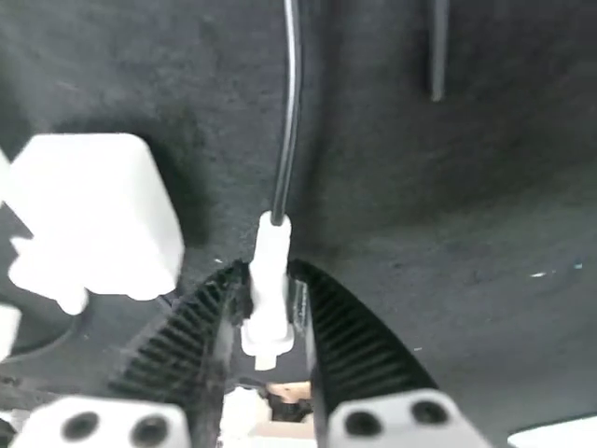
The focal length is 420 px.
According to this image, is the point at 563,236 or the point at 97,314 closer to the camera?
the point at 563,236

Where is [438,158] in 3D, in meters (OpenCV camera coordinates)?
(0.037, -0.015, 0.106)

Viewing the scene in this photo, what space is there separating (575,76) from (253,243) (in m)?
0.092

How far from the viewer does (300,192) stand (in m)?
0.116

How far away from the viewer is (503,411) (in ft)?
0.725

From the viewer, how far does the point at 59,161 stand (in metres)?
0.095

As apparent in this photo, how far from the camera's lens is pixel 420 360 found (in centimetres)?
18.4

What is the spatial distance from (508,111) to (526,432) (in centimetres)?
23.1

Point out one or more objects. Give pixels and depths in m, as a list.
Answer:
- white two-prong plug (269,245): 0.120 m

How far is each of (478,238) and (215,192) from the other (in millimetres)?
79

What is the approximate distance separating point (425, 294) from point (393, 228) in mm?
37

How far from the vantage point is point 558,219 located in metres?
0.120

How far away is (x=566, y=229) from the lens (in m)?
0.123

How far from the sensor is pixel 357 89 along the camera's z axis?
0.307 feet

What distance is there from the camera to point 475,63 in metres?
0.089

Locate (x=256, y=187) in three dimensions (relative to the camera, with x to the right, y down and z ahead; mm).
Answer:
(-10, -8, 115)

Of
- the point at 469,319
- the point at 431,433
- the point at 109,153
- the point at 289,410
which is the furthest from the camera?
the point at 289,410

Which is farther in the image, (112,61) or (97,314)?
(97,314)
